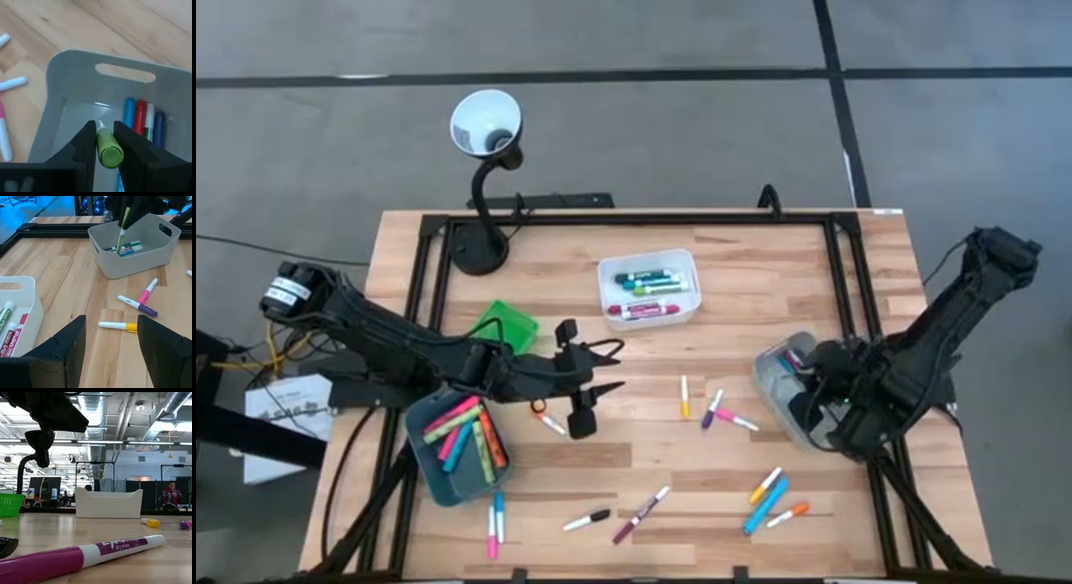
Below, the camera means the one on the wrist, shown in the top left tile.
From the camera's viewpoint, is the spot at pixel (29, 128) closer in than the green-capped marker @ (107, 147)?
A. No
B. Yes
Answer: A. No
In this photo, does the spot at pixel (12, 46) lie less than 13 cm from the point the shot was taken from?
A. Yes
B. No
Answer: B. No
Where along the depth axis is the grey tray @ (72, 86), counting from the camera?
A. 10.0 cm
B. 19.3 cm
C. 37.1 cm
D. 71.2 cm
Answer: B. 19.3 cm
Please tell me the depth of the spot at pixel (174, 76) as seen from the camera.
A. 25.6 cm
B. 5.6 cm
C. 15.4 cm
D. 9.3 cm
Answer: C. 15.4 cm
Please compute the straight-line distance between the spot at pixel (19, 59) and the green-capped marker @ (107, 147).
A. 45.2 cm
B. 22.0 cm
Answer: B. 22.0 cm
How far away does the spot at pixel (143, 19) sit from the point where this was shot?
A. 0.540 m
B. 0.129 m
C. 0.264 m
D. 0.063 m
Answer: C. 0.264 m
